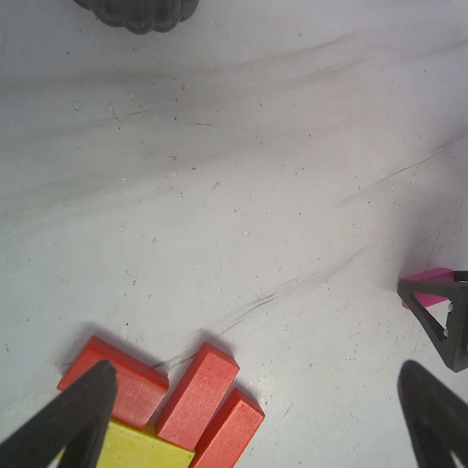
Is the red block seen at (200, 391) small enough across to fit a 2 inches opening? Write 1 for yes and 0 for no.
=> 1
Estimate depth: the red block seen at (200, 391). Give it in inches.
=> 8 inches
